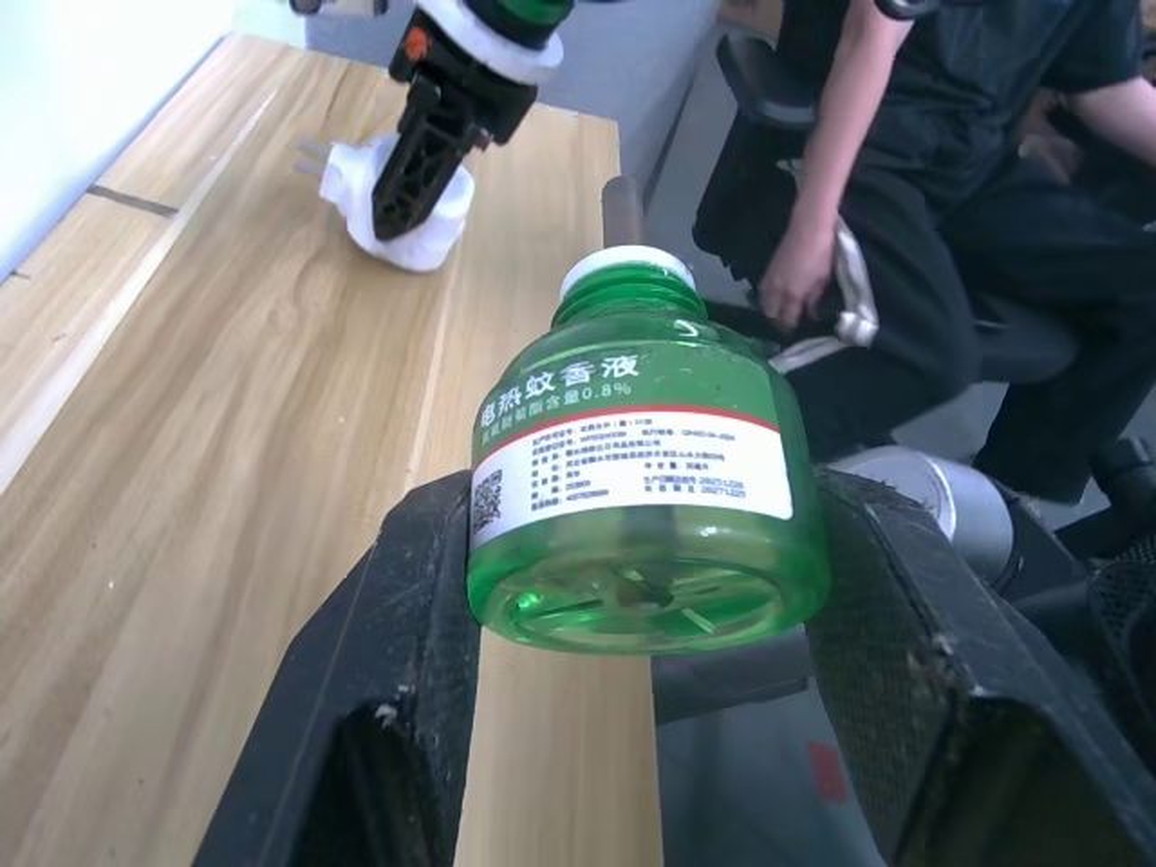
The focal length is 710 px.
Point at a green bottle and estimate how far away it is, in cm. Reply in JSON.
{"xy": [643, 515], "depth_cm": 6.9}
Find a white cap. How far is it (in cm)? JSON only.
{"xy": [633, 253], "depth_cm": 10.5}
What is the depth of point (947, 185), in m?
0.888
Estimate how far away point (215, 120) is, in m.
0.423
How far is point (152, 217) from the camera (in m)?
0.353
